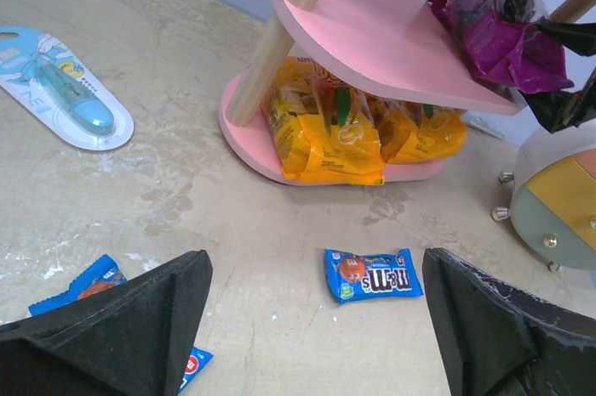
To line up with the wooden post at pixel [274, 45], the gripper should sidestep left.
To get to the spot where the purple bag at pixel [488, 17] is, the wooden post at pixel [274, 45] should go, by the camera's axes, 228 mm to the right, 61 mm up and 70 mm forward.
